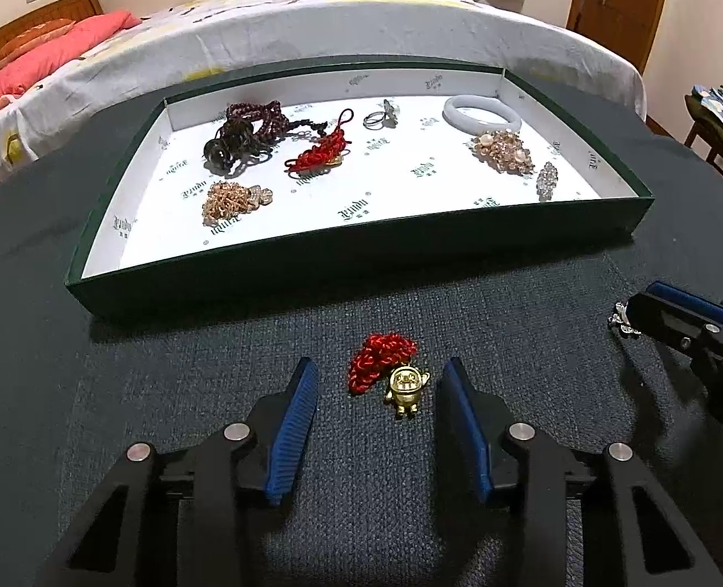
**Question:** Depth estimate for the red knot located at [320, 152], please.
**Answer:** 19.6 cm

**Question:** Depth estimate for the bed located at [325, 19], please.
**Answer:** 38.9 cm

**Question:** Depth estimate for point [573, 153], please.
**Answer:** 21.4 cm

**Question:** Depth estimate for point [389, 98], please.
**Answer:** 27.4 cm

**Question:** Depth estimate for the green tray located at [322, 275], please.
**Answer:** 14.4 cm

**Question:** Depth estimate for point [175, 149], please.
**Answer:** 23.0 cm

